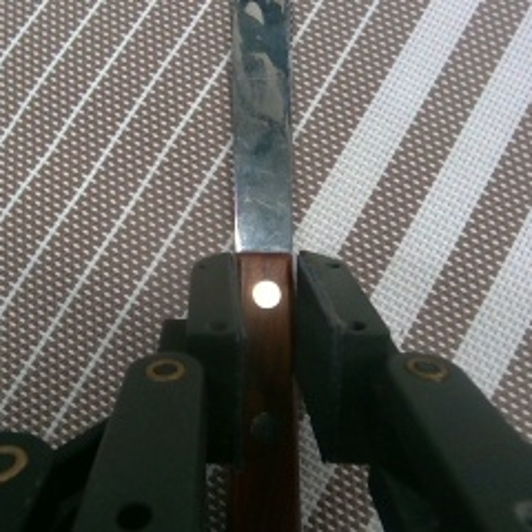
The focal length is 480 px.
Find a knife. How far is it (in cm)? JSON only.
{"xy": [264, 477], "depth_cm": 8.4}
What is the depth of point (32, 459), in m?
0.06
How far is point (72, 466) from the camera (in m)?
0.07
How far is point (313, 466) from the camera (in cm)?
10.2
